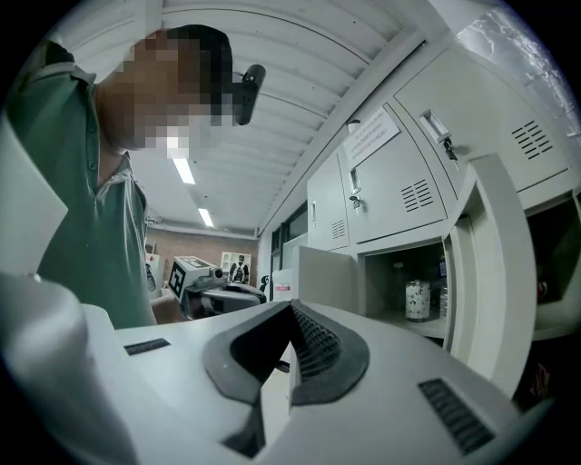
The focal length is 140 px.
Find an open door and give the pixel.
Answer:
(490, 272)

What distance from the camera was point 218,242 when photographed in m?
4.430

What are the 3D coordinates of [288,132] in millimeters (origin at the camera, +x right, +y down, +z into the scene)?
(-52, -1196, 1422)

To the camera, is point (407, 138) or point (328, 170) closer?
point (407, 138)

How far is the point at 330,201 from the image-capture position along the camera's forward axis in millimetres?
558

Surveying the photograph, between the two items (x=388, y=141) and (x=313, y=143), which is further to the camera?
(x=313, y=143)

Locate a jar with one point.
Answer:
[417, 299]

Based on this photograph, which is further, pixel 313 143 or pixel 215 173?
pixel 215 173

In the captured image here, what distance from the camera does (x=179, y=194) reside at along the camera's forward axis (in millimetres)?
2494

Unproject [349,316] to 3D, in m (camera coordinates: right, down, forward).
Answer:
(0.035, 0.051, 0.073)

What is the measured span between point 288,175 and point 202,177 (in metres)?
1.552

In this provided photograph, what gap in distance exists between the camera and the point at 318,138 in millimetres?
1415

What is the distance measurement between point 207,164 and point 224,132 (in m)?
0.746

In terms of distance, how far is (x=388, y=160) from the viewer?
0.309 metres

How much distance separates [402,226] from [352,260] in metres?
0.183

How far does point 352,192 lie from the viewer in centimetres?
43.6

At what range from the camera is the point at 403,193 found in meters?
0.272

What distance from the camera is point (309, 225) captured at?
0.722 meters

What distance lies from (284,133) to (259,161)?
0.614 meters
